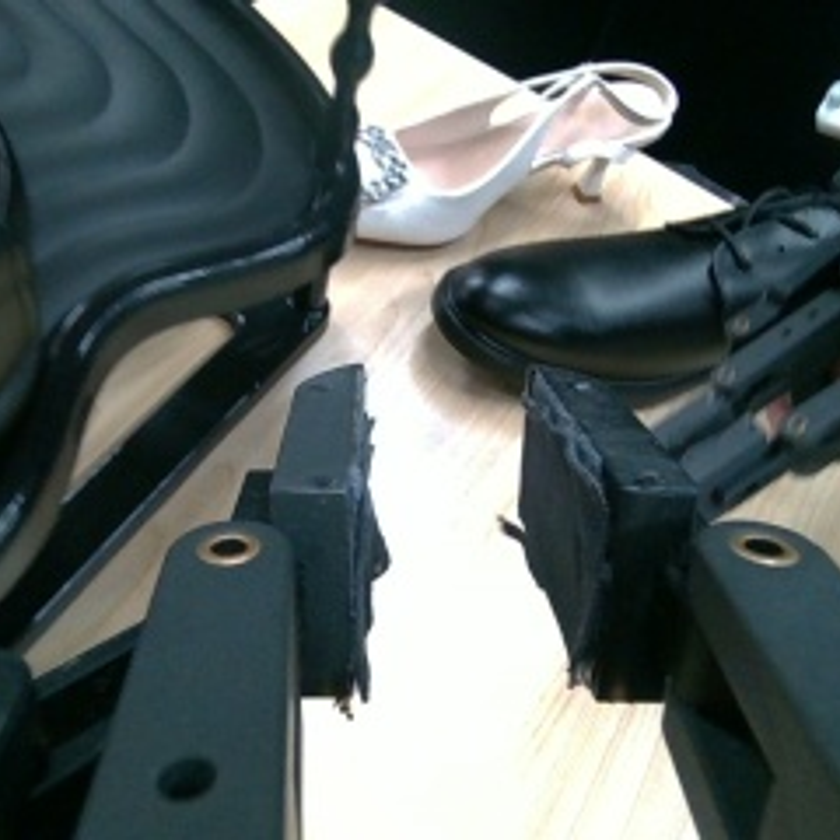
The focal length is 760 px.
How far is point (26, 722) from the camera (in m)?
0.059
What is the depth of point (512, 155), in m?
0.413
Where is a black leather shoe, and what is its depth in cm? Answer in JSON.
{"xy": [603, 306], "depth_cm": 36.8}
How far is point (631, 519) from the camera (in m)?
0.078
